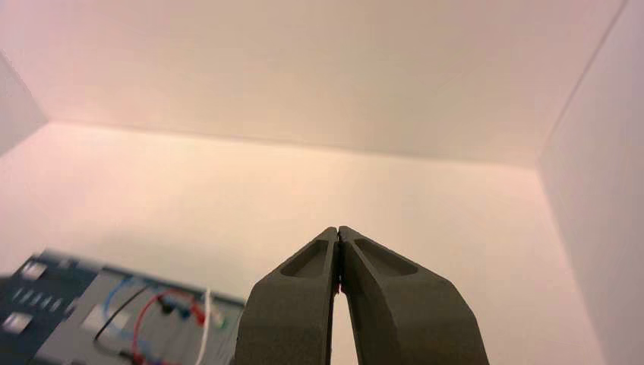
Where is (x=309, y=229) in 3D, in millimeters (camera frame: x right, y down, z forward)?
(-12, 74, 530)

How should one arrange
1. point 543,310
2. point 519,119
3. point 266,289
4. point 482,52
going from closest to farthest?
point 266,289
point 543,310
point 482,52
point 519,119

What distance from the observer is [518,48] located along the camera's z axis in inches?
18.63

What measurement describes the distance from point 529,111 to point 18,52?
0.98m

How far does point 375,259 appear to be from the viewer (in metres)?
0.10

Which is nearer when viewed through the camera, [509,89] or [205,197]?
[509,89]

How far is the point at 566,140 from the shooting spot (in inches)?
20.28

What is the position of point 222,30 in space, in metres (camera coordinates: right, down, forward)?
(-0.157, -0.256, 0.535)

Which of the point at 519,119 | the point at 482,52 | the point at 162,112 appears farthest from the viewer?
the point at 162,112

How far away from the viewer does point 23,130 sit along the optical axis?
739 mm

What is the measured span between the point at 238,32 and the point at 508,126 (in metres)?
0.49

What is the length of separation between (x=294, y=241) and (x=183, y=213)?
209mm

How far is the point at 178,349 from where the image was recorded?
13.30 inches

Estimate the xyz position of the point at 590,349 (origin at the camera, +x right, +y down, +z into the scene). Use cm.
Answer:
(33.4, 20.1, 39.1)

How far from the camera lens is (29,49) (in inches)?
25.39

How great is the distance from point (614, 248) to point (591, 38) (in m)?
0.29

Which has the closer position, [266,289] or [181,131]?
[266,289]

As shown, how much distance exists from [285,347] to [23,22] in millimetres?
836

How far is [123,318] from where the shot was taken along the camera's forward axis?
36.4 centimetres

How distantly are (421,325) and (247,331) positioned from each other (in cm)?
3.7

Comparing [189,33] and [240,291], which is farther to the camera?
[189,33]

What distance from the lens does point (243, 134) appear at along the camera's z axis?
0.69m

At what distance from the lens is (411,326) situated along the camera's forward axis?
0.07 metres
